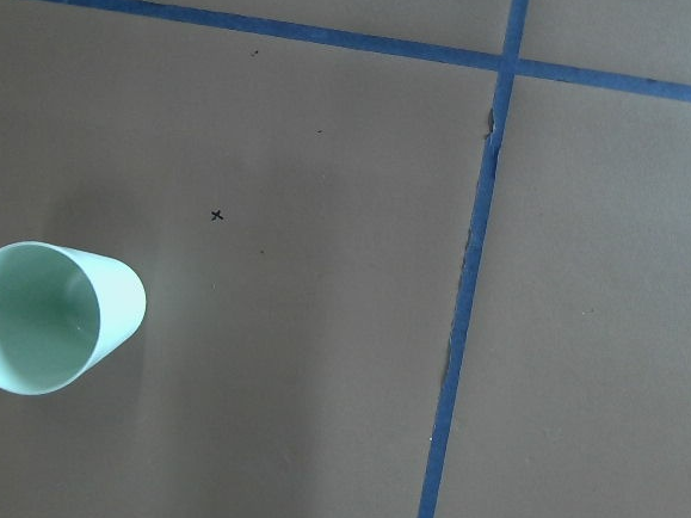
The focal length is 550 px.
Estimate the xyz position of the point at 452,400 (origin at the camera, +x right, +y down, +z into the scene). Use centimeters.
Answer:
(6.8, 9.0, 35.5)

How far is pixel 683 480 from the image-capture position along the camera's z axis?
0.354 m

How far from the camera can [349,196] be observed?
1.153 feet

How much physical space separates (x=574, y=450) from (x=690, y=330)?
0.105 metres

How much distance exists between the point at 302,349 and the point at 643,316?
0.216 m

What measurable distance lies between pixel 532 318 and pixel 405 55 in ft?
0.606

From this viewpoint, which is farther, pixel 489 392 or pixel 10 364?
pixel 489 392

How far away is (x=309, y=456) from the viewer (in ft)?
1.172

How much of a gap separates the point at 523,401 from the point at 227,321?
0.196m

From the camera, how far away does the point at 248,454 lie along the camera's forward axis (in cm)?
35.8

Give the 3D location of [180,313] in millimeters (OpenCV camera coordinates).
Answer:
(-107, 35, 356)

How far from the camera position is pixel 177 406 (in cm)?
35.8

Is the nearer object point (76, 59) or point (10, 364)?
point (10, 364)

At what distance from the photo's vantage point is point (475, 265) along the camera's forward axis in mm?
352

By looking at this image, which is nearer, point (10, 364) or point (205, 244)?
point (10, 364)

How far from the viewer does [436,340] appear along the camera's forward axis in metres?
0.354

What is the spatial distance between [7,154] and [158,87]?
10.8cm

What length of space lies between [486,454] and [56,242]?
1.013 feet

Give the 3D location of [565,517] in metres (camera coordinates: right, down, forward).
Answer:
(0.140, 0.165, 0.356)

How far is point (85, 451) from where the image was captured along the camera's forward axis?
1.179 feet

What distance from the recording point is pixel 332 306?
354mm
